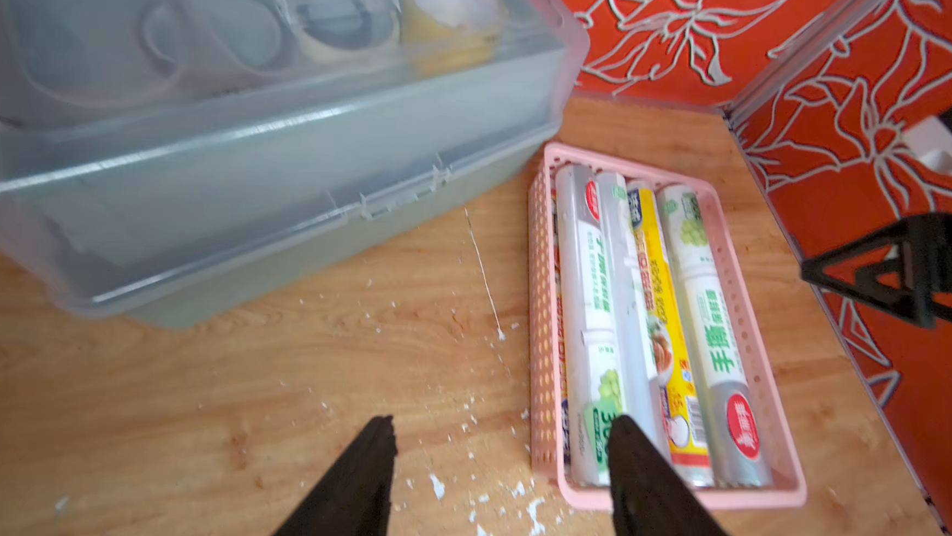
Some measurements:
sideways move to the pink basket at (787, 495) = 27.3cm to the right.
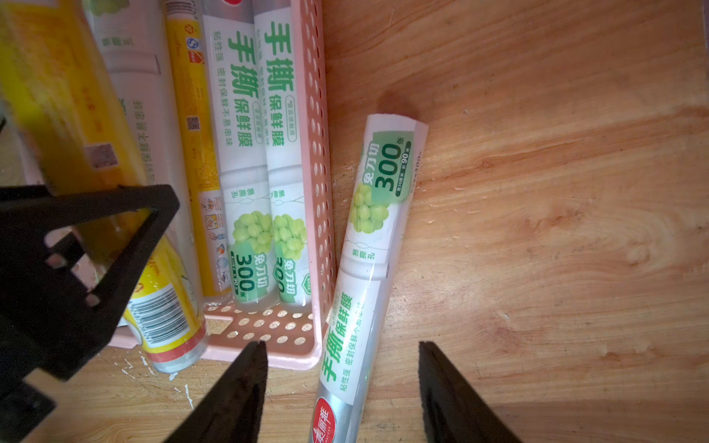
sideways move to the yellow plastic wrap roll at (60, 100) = 13.6cm to the left.
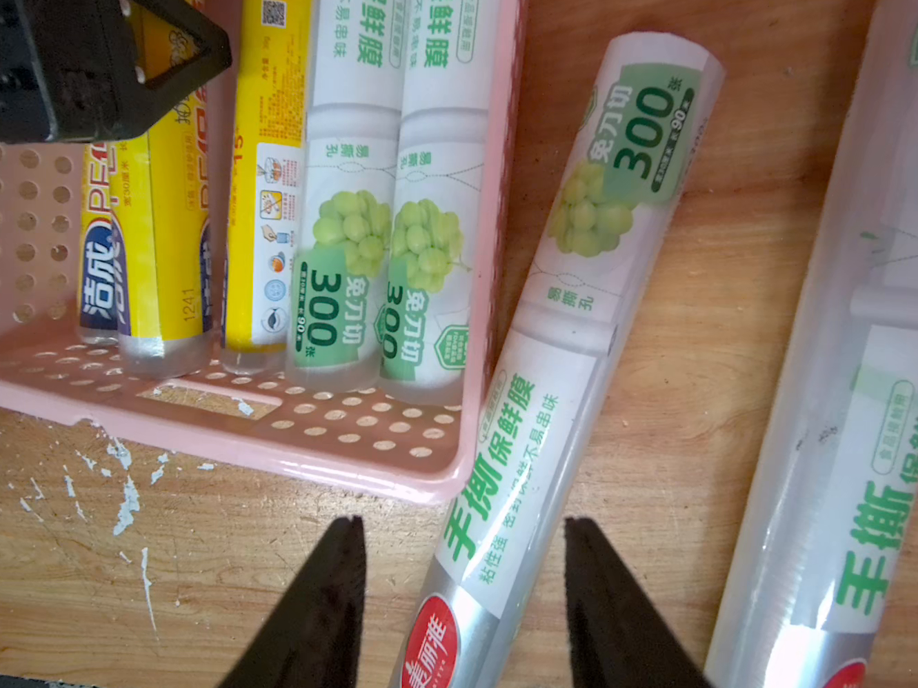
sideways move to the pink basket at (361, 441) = 4.6cm to the left.
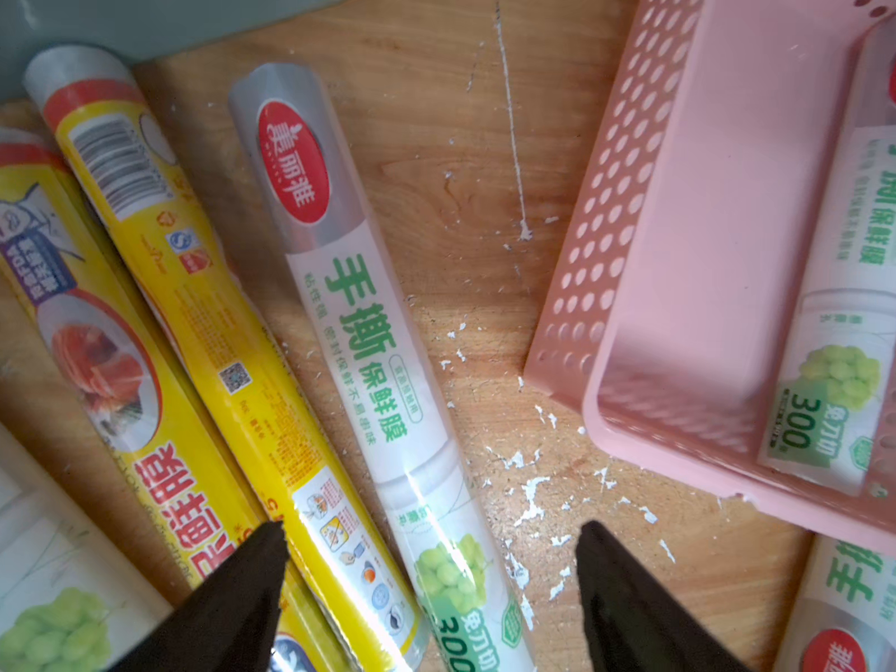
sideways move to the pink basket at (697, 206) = 18.4cm to the right.
